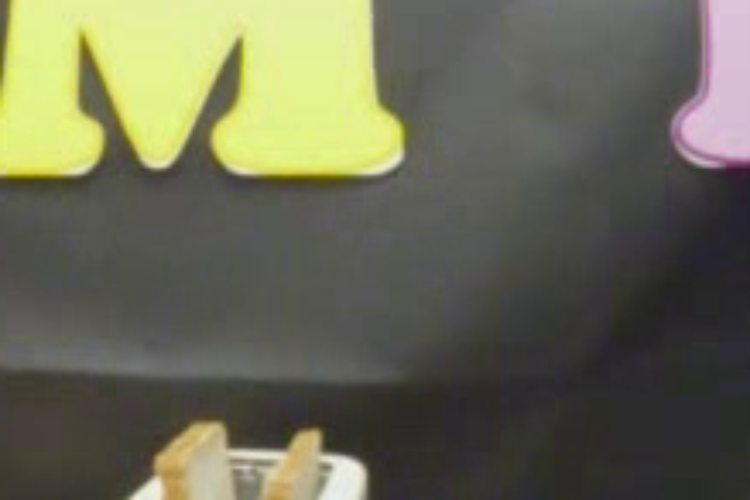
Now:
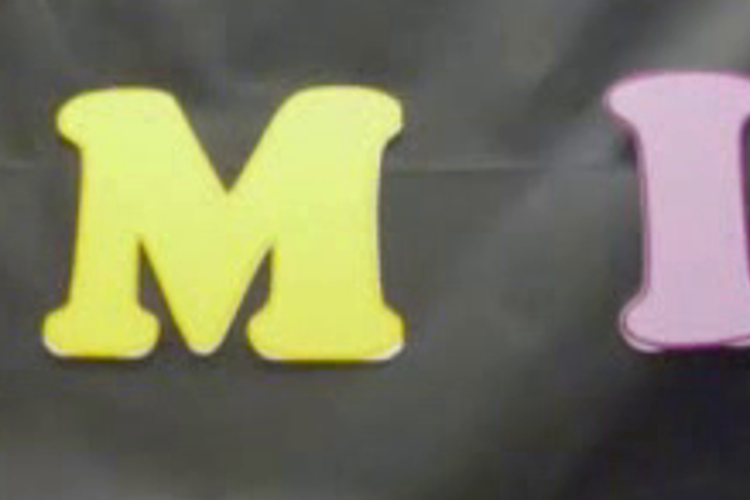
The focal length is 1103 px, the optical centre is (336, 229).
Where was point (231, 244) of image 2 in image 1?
[192, 35]
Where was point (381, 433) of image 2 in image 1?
[377, 267]
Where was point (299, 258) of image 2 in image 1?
[275, 50]
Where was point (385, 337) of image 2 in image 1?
[381, 145]
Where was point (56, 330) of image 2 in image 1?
out of view
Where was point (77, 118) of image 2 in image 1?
out of view
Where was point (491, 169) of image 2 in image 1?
out of view
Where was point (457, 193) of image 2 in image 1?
out of view
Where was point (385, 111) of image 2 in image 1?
out of view
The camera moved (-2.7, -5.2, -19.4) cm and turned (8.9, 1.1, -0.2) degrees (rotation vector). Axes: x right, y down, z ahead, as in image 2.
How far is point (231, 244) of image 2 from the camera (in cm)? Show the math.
In image 1: (192, 35)
Lens distortion: too large to triangulate
Estimated depth ≈ 105.1 cm
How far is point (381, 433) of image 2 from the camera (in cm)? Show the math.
In image 1: (377, 267)
Lens distortion: too large to triangulate
Estimated depth ≈ 100.5 cm
